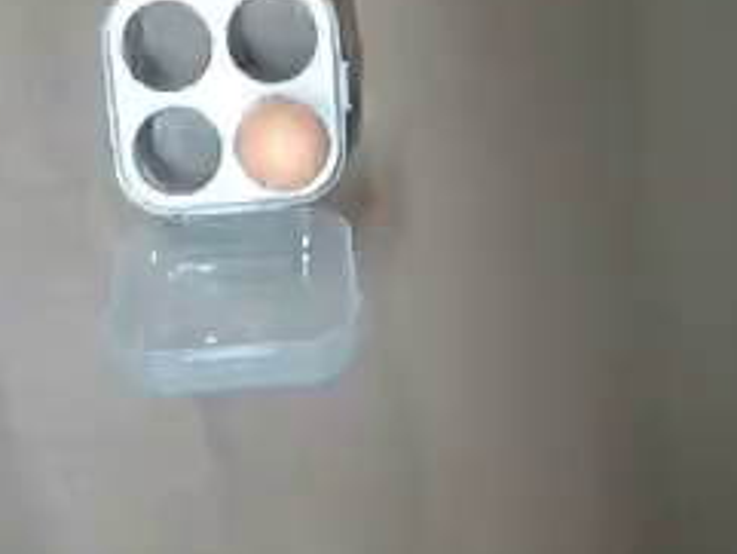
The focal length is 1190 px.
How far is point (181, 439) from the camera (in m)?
0.599
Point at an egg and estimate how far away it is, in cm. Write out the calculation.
Location: (285, 142)
Edges: (254, 112), (311, 180)
Size in the image = √((311 - 254)² + (180 - 112)²) = 89 px
Actual size ≈ 3.8 cm
Distance from the camera = focal length × actual size / size in the image = 1190 × 3.8 / 89 = 50.8 cm
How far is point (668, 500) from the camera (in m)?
0.598
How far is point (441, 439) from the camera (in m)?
0.594
